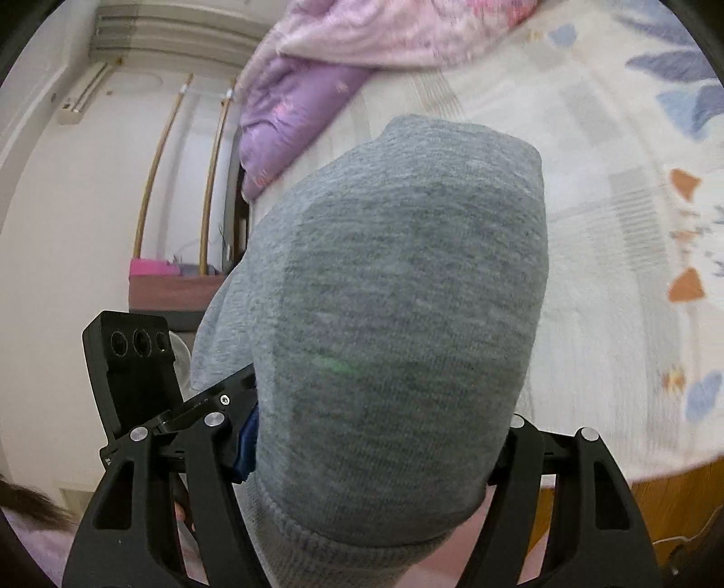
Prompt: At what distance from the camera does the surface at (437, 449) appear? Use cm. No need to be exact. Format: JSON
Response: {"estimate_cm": 5}

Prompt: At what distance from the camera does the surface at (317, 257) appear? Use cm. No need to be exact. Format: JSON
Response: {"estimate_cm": 7}

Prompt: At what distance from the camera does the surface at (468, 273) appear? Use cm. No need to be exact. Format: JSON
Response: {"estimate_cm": 6}

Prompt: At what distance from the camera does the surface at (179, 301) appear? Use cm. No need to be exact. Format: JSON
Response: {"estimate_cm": 122}

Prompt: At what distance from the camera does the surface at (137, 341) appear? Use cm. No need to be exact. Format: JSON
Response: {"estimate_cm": 12}

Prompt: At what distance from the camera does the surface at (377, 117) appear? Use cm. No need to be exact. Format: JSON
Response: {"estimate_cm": 52}

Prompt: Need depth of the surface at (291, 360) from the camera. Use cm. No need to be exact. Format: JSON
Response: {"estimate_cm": 6}

